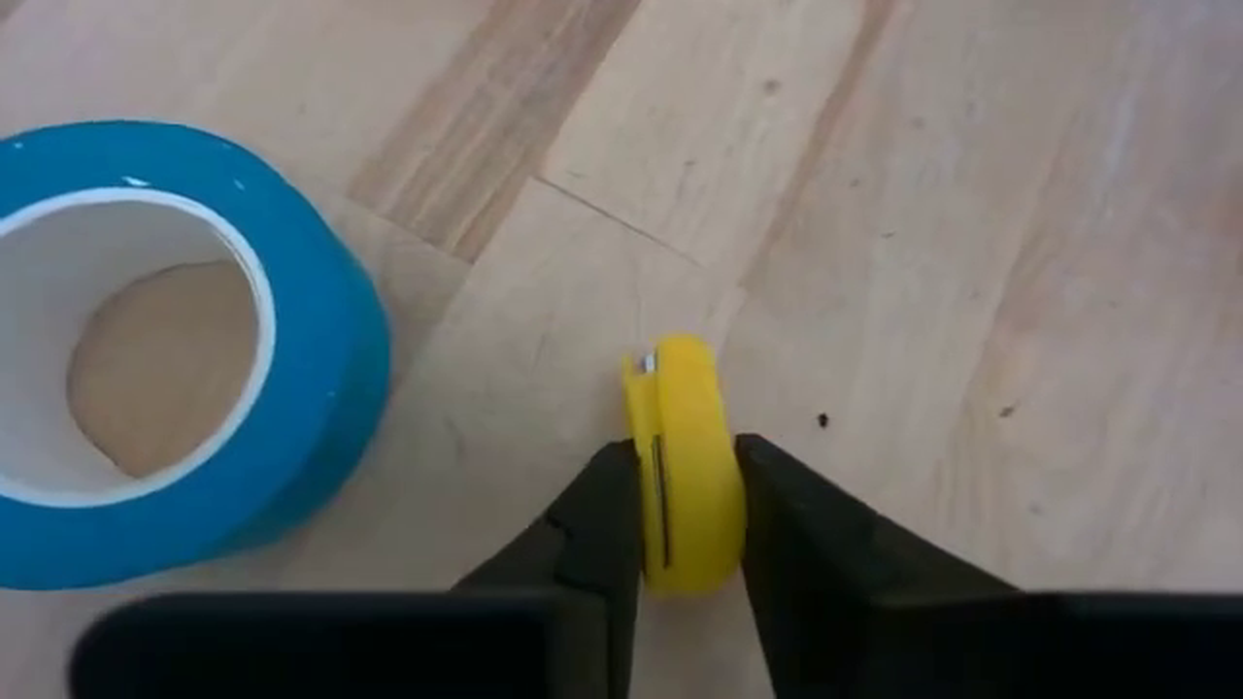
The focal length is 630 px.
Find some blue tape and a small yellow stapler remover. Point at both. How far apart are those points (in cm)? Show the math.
Blue tape: pixel (166, 350), depth ≈ 10.2 cm
Small yellow stapler remover: pixel (680, 457), depth ≈ 9.3 cm
Offset across the image ≈ 8.5 cm
Depth offset = 10.2 - 9.3 = 0.9 cm
Straight-line distance = sqrt(offset across the image^2 + depth offset^2) = sqrt(8.5^2 + 0.9^2) = 8.5 cm
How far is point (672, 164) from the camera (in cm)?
12.1
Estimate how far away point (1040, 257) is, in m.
0.128
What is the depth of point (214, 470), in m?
0.077
